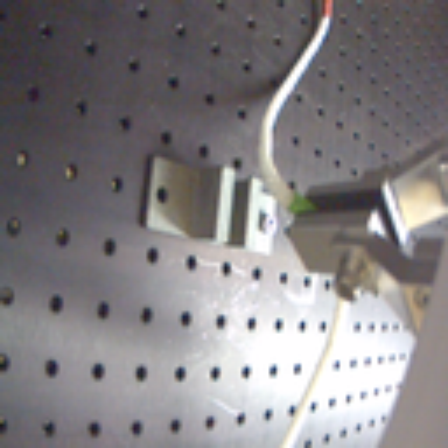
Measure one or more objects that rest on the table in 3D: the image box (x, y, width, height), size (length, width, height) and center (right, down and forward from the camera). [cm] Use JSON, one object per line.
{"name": "silver metal bracket", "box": [144, 158, 132, 98], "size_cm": [9.0, 3.1, 3.0], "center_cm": [0.3, -0.5, 20.9]}

